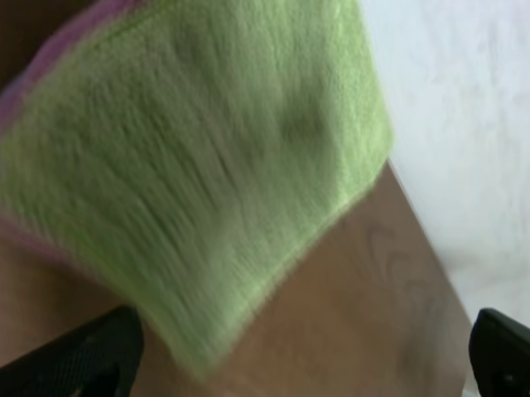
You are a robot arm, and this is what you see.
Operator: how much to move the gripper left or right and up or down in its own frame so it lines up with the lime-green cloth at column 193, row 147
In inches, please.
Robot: It's 1.5 inches to the left and 1.3 inches up in the gripper's frame.
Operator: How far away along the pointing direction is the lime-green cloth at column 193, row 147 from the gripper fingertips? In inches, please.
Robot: It's 2.0 inches.
